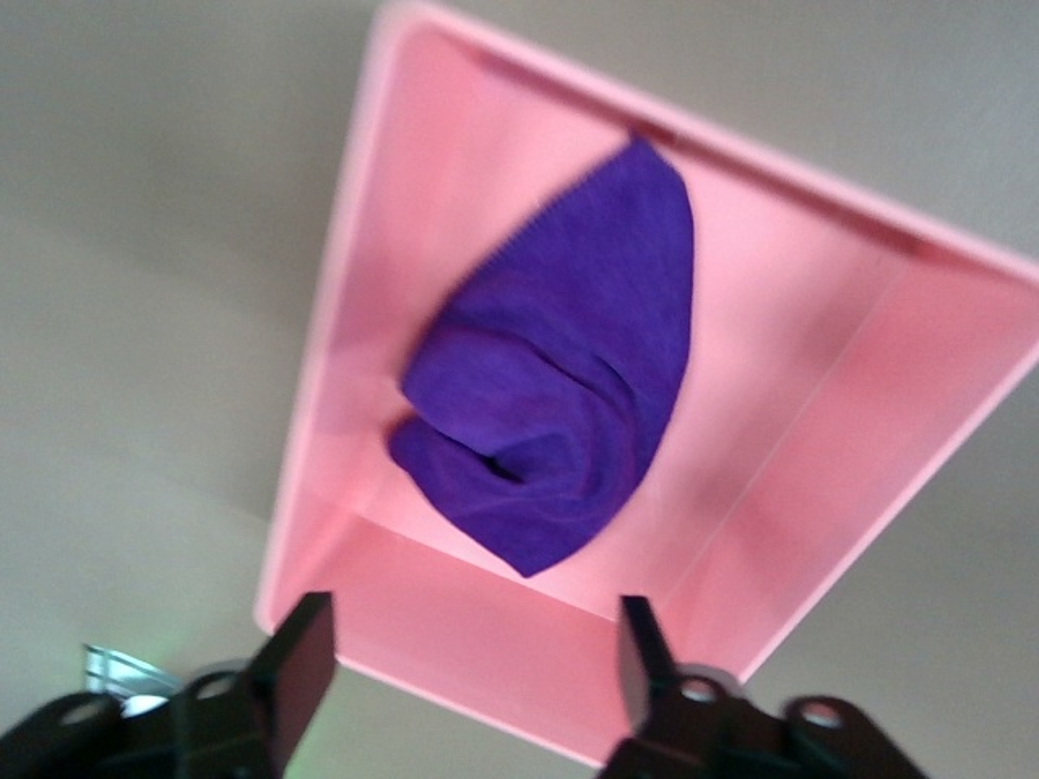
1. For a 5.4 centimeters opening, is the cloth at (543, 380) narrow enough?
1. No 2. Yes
1
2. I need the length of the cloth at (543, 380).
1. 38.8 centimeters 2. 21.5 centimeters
2
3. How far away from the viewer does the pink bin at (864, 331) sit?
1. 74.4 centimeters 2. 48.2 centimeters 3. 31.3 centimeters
3
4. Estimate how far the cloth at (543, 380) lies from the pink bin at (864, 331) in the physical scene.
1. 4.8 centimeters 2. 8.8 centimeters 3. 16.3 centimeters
3
